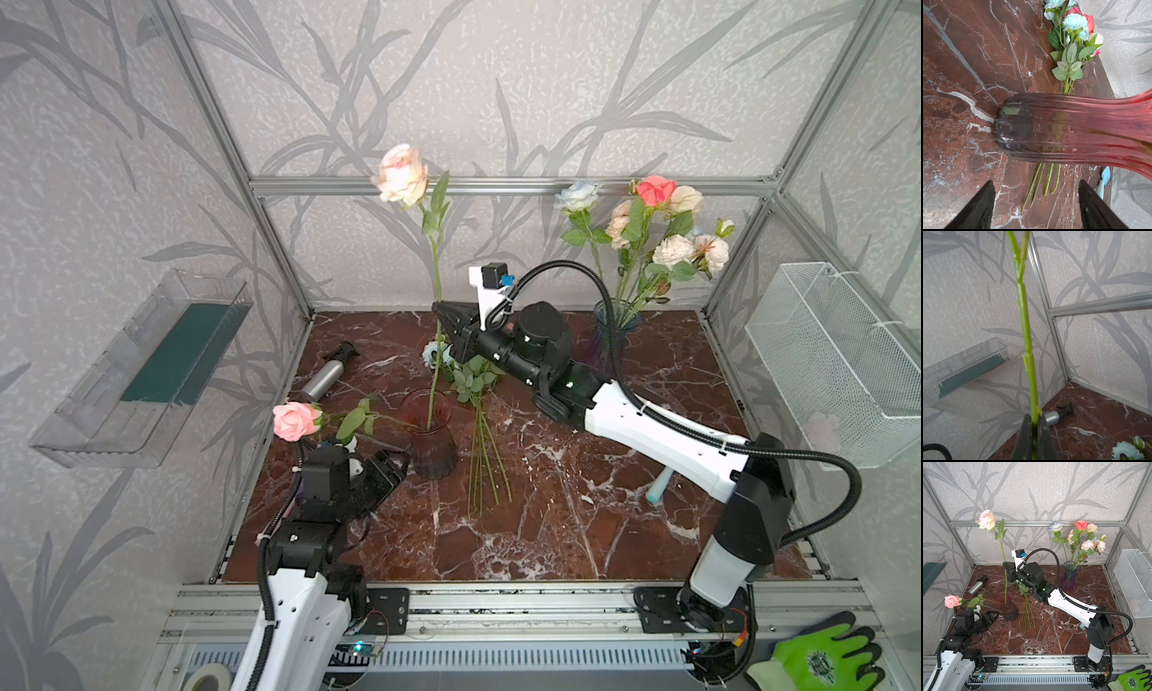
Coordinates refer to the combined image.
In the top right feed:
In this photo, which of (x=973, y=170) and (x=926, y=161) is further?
(x=973, y=170)

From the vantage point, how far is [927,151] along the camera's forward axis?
0.476 feet

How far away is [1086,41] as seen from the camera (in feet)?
1.11

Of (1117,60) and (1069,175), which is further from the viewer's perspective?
(1117,60)

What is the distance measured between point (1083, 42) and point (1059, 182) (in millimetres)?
344

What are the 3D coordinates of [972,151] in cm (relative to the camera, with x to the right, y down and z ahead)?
(-9.2, 4.8, 18.0)

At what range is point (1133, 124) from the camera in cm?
11.0

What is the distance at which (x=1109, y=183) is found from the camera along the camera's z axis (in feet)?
2.22

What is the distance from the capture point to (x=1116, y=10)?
18.60 inches

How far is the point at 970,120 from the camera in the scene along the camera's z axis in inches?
7.07

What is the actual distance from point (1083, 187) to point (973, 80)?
0.18m

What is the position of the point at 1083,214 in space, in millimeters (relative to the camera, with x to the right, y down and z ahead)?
(30, 60, 84)

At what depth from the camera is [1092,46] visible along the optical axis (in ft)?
1.21

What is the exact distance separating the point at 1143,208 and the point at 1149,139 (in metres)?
0.81

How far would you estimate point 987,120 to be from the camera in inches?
7.81

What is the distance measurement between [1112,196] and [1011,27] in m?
0.89

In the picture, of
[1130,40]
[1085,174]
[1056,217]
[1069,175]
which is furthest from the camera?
[1130,40]

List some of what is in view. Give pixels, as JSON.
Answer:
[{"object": "red vase", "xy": [1101, 128]}]
